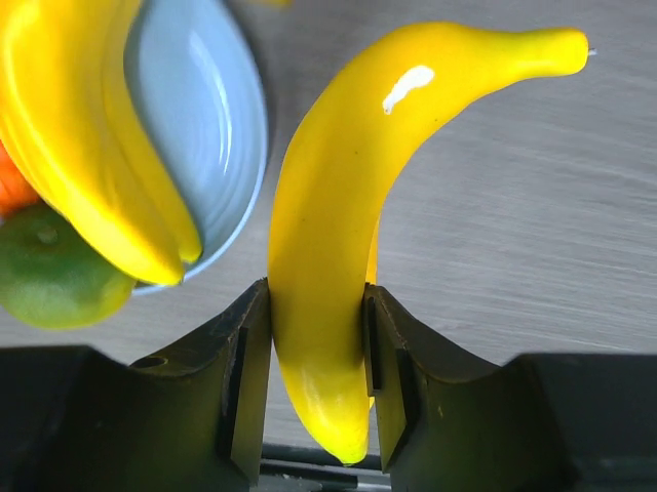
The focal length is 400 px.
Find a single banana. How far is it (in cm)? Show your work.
Pixel: (339, 205)
Endpoints: (283, 376), (479, 29)
Size in pixels = √((479 - 283)² + (376 - 29)²) = 399 px
True size ≈ 12.5 cm
Depth = focal length · true size / size in pixels = 400 · 12.5 / 399 = 12.5 cm
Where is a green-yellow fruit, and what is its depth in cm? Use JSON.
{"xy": [51, 271], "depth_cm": 19.4}
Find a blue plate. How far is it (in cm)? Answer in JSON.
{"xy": [221, 114], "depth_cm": 23.0}
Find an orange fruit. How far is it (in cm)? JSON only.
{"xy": [11, 185], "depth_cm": 19.3}
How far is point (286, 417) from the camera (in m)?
0.337
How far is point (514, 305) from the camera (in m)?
0.302
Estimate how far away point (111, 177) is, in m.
0.183
